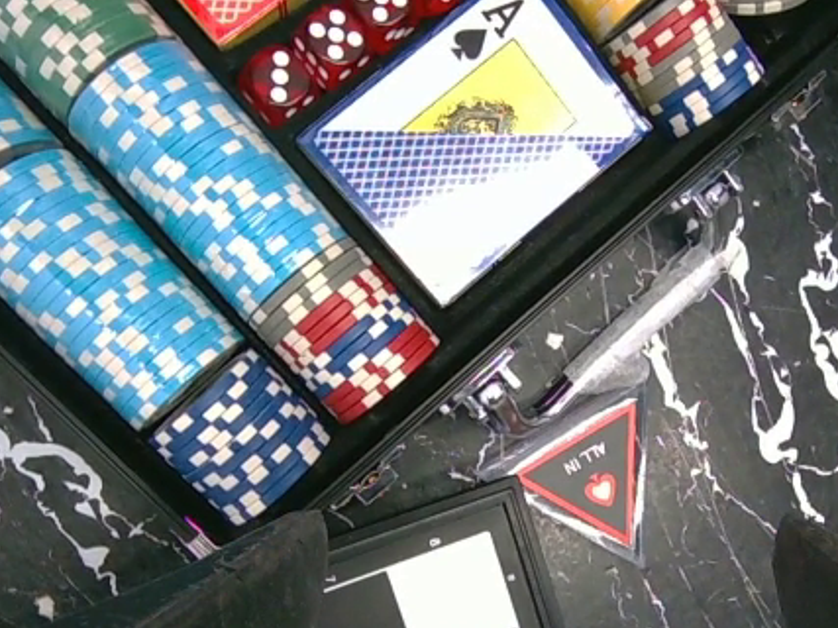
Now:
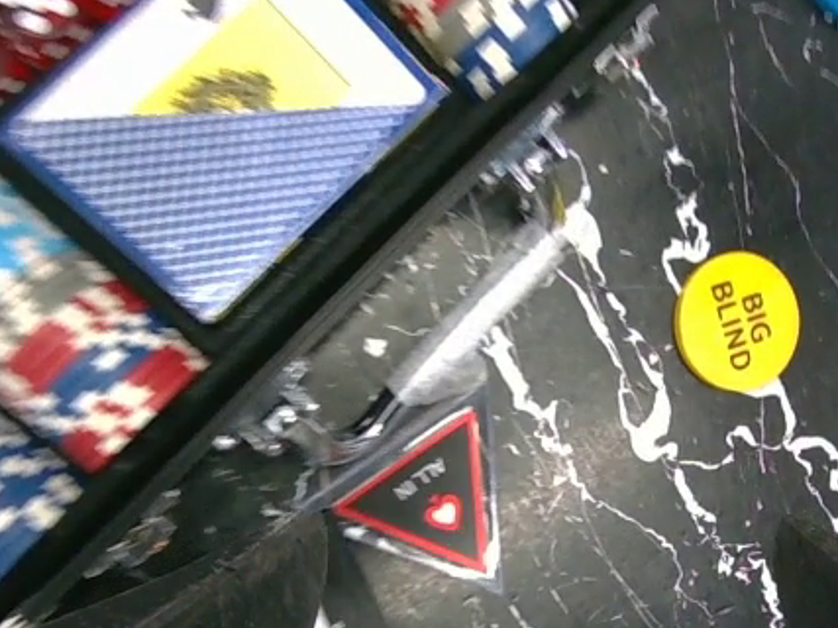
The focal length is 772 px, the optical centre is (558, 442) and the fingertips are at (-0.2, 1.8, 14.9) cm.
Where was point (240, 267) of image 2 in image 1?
[471, 262]
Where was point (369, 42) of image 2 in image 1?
[595, 84]
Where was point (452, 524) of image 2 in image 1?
[607, 500]
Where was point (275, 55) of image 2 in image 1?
[519, 90]
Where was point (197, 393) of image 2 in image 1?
[436, 364]
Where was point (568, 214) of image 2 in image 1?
[728, 241]
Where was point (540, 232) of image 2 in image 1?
[705, 254]
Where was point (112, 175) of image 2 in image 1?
[383, 179]
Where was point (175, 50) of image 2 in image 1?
[441, 80]
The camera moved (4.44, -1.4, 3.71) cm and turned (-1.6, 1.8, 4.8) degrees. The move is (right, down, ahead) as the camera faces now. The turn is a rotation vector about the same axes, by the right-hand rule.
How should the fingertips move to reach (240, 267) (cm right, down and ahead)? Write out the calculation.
Match in image 1: (471, 262)
Lens distortion: small
Without the rotation = (471, 262) rotated by (1.6, -1.8, -4.8) degrees = (430, 247)
Shift in x = 430 - 240 = 190 px
Pixels from centre = 430 - 558 = -128 px
Depth = (focal length · move right - pixels from centre · move ahead) / shift = (772 · 4.44 - (-128) · 3.71) / 190 = (3427.68 - (-474.88)) / 190 = 3902.56 / 190 = 20.5 cm
Right of the camera = (x - centre x) · depth / focal length = (240 - 558) · 20.5 / 772 = -8.4 cm
Down from the camera = (y - centre y) · depth / focal length = (267 - 442) · 20.5 / 772 = -4.6 cm
From the fingertips = (right, down, depth) - fingertips = (-8.4, -4.6, 20.5) - (-0.2, 1.8, 14.9) = (-8.2, -6.4, 5.6) cm
Between the fingers? no
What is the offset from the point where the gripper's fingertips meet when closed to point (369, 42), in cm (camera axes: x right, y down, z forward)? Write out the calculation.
Match in image 1: (595, 84)
Lens distortion: small
Without the rotation = (595, 84) rotated by (1.6, -1.8, -4.8) degrees = (540, 57)
Shift in x = 540 - 369 = 171 px
Pixels from centre = 540 - 558 = -18 px
Depth = (focal length · move right - pixels from centre · move ahead) / shift = (772 · 4.44 - (-18) · 3.71) / 171 = (3427.68 - (-66.78)) / 171 = 3494.46 / 171 = 20.4 cm
Right of the camera = (x - centre x) · depth / focal length = (369 - 558) · 20.4 / 772 = -5.0 cm
Down from the camera = (y - centre y) · depth / focal length = (42 - 442) · 20.4 / 772 = -10.6 cm
From the fingertips = (right, down, depth) - fingertips = (-5.0, -10.6, 20.4) - (-0.2, 1.8, 14.9) = (-4.8, -12.4, 5.5) cm
Between the fingers? no
